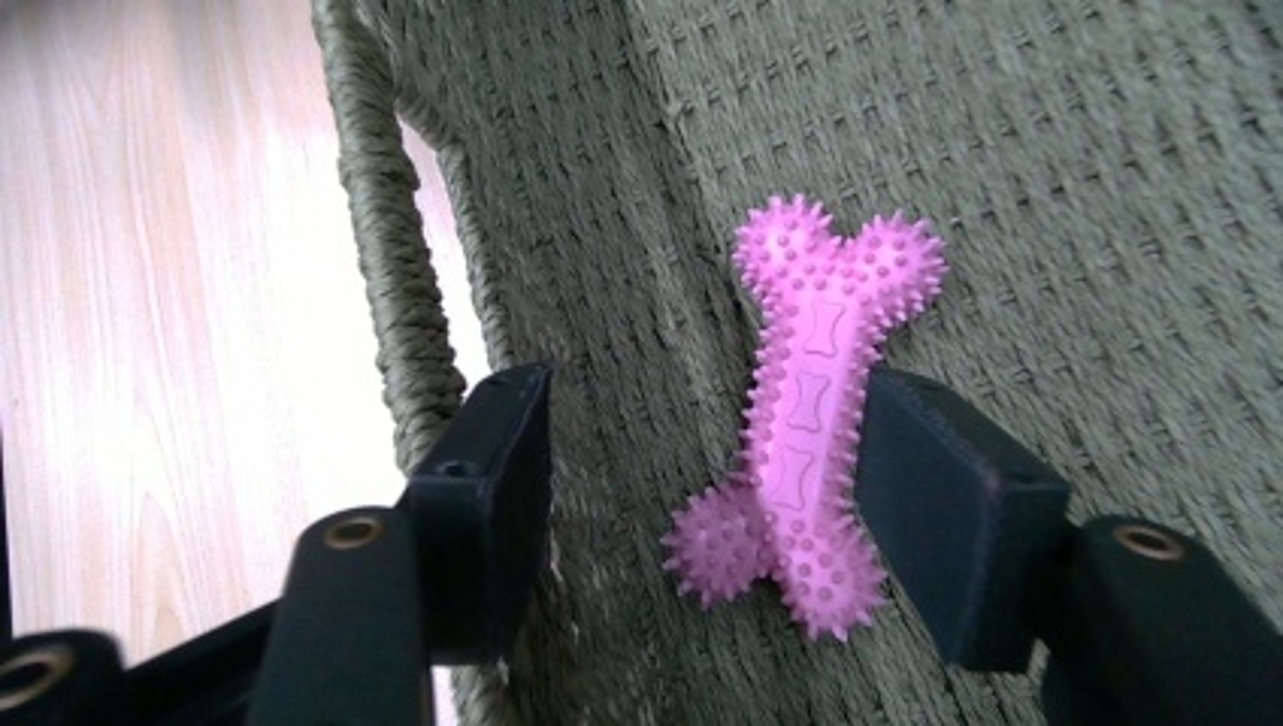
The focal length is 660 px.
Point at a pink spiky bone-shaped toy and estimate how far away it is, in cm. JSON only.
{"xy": [839, 288], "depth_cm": 18.0}
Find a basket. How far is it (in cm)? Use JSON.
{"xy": [1063, 125], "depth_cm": 20.2}
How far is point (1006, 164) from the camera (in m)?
0.20
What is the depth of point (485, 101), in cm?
23.0
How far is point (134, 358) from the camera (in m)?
0.27
